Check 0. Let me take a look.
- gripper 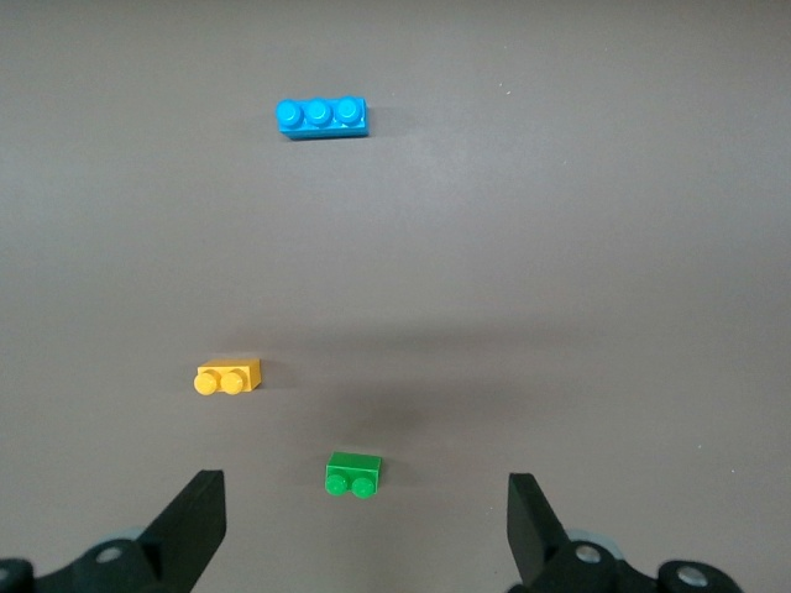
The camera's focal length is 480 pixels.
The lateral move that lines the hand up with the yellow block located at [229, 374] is 18.6cm left.
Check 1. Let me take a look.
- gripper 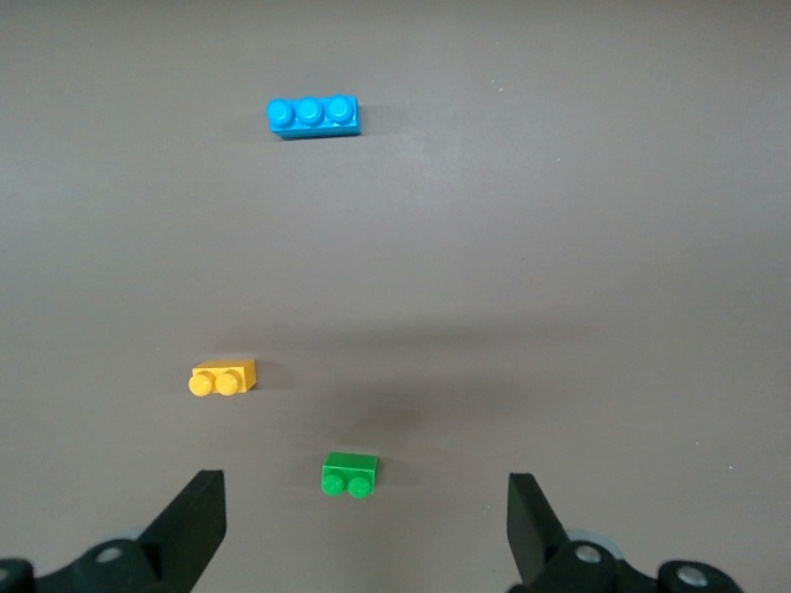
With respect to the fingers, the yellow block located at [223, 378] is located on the left.
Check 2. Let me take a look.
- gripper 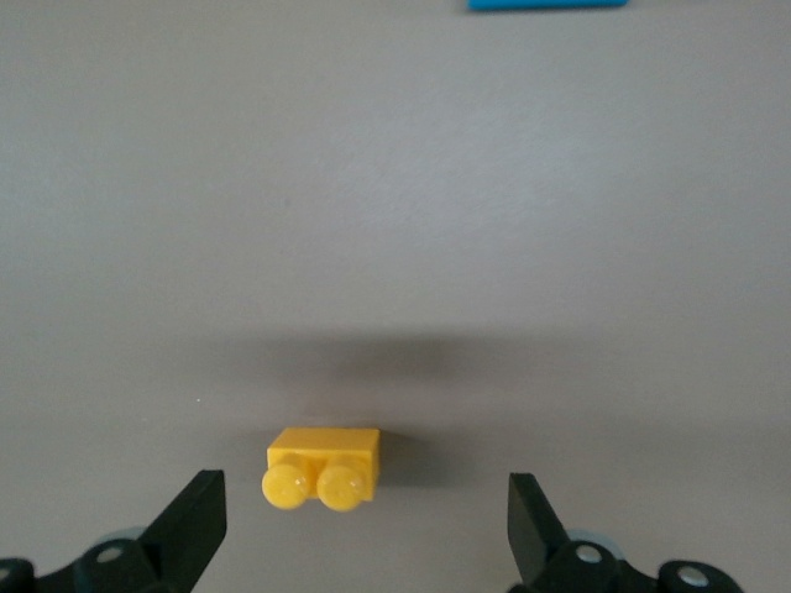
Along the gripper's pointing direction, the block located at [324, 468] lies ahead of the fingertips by 11.0cm.
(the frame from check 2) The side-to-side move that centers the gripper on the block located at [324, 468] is 3.3cm left.
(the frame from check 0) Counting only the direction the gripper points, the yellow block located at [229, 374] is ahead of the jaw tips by 38.0cm.
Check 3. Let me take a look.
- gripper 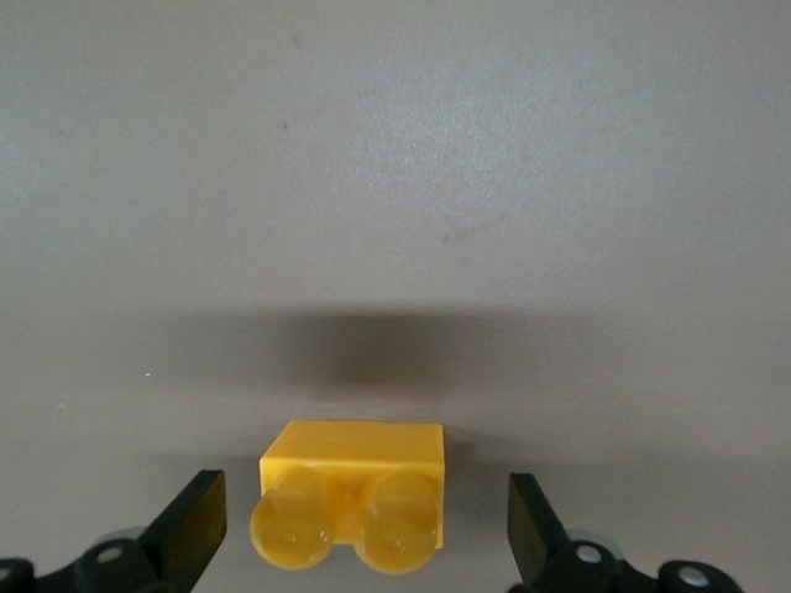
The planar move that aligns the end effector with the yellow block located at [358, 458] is 0.3cm left and 0.9cm up.
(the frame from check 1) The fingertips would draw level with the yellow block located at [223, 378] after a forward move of 37.9cm.
